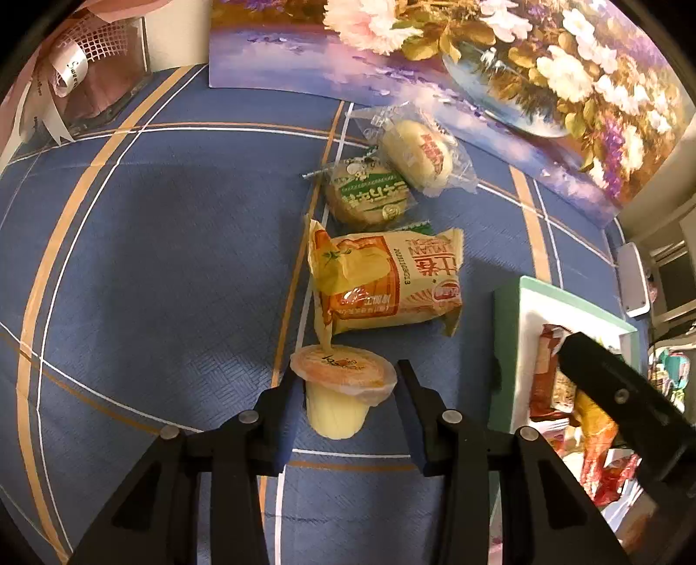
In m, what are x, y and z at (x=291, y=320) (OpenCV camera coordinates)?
(-0.031, 0.012, 0.147)

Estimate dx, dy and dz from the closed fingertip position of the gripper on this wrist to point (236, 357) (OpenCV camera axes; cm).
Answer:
(-6.0, -0.2, 0.4)

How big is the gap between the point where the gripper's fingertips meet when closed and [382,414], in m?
0.039

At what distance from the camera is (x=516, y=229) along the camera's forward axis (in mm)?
211

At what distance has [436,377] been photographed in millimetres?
155

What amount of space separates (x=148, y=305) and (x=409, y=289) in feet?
0.493

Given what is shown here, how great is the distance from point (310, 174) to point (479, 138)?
0.664ft

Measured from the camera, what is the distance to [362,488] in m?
0.126

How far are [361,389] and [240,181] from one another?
159 millimetres

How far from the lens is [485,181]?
22.2 cm

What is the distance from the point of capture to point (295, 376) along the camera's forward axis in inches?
4.03

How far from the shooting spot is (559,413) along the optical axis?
0.137 m

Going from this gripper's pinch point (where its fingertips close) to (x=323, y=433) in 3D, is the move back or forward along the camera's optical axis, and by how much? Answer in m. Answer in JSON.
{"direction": "back", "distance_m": 0.023}

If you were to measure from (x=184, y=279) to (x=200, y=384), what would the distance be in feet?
0.208

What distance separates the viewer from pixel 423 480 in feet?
0.439

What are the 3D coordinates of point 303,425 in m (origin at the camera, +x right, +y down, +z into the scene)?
(-0.023, 0.069, 0.132)

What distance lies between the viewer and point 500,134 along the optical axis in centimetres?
21.7

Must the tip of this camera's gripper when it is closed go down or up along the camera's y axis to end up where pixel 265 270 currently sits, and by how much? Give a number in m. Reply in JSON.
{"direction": "up", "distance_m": 0.051}

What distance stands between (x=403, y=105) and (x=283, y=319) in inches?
6.65

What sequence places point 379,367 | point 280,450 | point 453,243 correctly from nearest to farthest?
1. point 280,450
2. point 379,367
3. point 453,243

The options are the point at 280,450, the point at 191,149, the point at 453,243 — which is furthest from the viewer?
the point at 191,149

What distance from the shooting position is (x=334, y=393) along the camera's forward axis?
100 millimetres

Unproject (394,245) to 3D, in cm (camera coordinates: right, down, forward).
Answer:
(2.4, -2.6, 13.1)

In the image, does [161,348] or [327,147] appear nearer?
[161,348]

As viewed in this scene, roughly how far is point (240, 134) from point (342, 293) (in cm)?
17.2

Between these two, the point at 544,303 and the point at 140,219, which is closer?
the point at 140,219
